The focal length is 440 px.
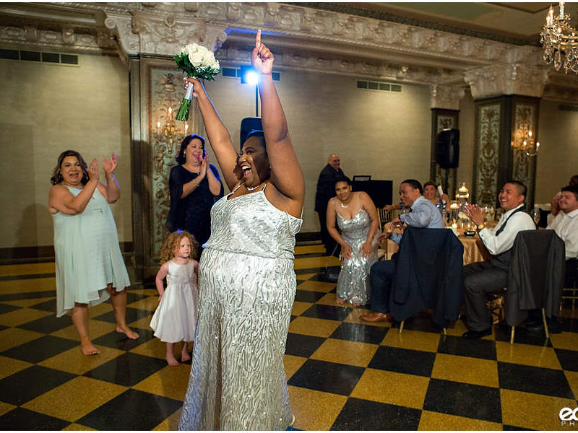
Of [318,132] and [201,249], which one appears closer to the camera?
[201,249]

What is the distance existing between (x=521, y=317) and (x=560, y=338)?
0.45 metres

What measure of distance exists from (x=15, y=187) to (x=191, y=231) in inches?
181

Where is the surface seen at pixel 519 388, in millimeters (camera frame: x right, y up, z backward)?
(1384, -1033, -2607)

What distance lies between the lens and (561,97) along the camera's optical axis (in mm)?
10503

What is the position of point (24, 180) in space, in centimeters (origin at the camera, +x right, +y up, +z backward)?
(-386, 52, -652)

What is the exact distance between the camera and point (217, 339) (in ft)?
5.74

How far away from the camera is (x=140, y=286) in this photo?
5.19 m

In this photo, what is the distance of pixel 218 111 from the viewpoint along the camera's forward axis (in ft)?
24.8

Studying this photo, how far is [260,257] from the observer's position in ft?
5.44

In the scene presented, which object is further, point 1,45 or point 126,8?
point 1,45

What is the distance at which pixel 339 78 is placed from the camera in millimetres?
8455

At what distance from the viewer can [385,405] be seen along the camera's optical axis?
243 cm

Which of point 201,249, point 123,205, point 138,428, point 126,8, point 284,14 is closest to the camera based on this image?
point 138,428

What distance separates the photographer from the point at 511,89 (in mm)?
7605

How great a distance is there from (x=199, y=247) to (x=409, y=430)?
1782 mm

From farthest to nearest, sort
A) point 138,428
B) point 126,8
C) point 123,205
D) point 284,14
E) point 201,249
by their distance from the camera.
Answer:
1. point 123,205
2. point 284,14
3. point 126,8
4. point 201,249
5. point 138,428

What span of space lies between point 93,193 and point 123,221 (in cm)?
422

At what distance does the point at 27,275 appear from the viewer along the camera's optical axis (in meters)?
5.72

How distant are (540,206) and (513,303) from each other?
4.18 m

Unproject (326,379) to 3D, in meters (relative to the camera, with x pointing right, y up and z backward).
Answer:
(0.23, -1.02, -2.75)

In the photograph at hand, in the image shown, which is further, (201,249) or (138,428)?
(201,249)

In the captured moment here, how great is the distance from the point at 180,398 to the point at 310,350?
1.04 m
